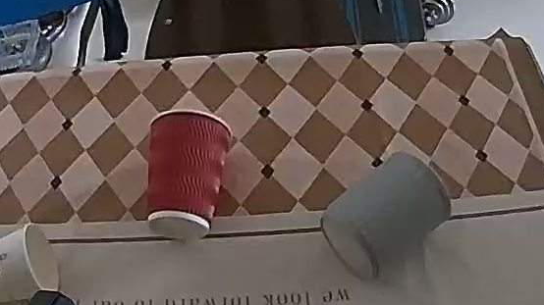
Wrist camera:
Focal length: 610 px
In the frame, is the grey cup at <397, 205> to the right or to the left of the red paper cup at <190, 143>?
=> right
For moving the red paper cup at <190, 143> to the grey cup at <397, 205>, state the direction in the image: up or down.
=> down
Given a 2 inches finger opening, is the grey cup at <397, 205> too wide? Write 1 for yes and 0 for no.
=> 1
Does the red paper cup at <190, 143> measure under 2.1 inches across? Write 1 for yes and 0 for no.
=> 0
